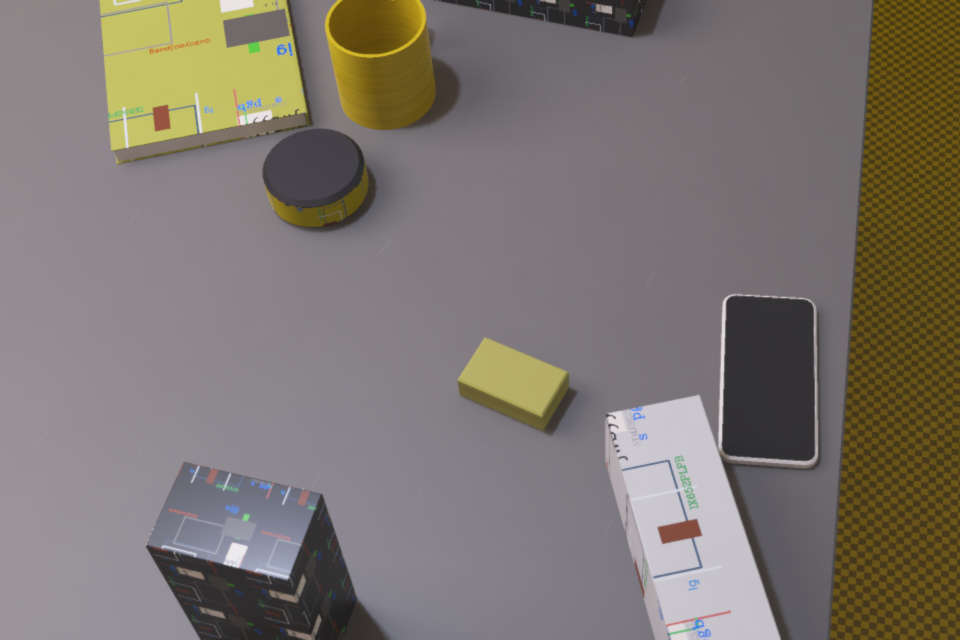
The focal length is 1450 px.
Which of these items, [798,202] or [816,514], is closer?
[816,514]

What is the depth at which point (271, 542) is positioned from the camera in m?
0.87

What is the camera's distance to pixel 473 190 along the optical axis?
3.985 ft

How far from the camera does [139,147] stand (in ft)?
4.10

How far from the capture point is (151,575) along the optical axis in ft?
3.39

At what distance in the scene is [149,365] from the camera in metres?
1.14

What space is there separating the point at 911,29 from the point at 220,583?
1689mm

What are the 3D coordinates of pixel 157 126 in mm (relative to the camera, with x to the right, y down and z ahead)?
(-279, -167, 1255)

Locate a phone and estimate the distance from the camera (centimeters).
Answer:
(768, 382), 108.0 centimeters

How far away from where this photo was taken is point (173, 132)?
125.0cm

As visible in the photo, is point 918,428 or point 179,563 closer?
point 179,563

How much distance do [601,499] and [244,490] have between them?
28.0cm

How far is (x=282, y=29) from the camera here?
1.31 meters

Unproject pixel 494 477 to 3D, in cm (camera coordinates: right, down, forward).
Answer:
(1.1, 11.5, 106.0)

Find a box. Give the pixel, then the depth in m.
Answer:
(252, 558), 0.862 m

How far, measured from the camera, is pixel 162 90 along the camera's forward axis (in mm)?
1279

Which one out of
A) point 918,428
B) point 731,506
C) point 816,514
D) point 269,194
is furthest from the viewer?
point 918,428

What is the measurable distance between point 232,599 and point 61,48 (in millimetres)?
653

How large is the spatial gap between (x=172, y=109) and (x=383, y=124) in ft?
0.61
